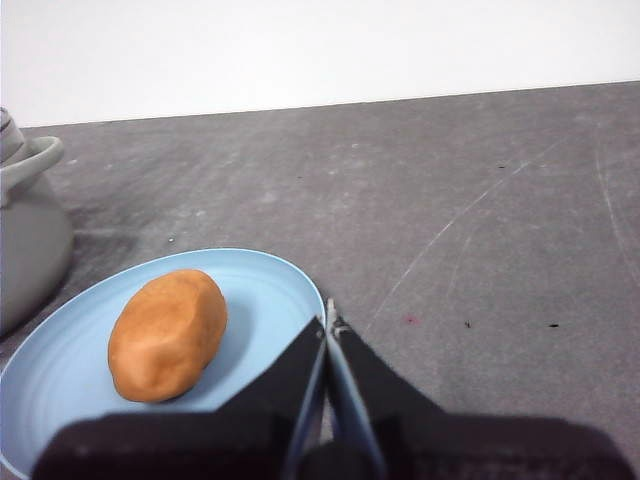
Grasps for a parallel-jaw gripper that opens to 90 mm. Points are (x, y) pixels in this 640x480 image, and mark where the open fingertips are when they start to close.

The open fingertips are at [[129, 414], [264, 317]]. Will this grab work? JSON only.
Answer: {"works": false, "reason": "slips"}

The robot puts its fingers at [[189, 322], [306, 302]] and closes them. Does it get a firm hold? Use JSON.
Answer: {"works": false, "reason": "finger_hits_object"}

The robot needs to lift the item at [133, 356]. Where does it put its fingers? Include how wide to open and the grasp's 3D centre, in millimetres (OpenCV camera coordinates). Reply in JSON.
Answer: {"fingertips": [[100, 353], [242, 332]], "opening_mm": 87, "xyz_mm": [-95, 63, 274]}

